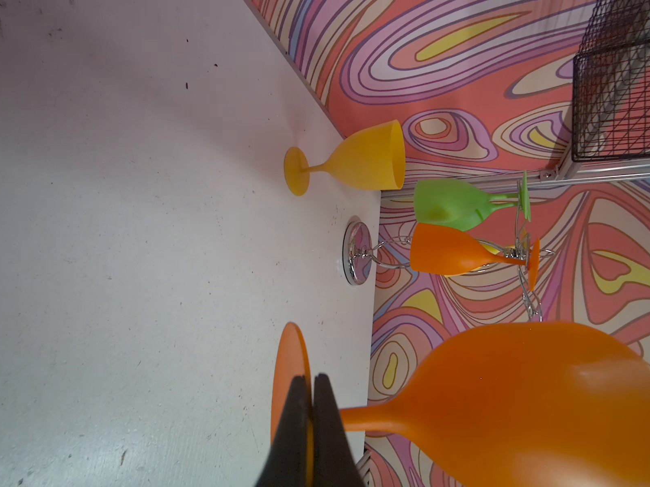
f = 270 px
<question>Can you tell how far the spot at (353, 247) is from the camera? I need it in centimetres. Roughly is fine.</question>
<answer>64 centimetres</answer>
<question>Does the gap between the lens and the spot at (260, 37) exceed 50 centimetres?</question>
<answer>nope</answer>
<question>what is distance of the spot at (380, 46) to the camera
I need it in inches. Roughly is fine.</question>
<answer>18 inches</answer>
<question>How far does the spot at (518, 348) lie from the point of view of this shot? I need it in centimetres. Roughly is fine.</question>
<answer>14 centimetres</answer>
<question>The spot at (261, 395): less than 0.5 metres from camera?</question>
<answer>yep</answer>
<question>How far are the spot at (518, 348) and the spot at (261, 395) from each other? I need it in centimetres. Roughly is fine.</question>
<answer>34 centimetres</answer>
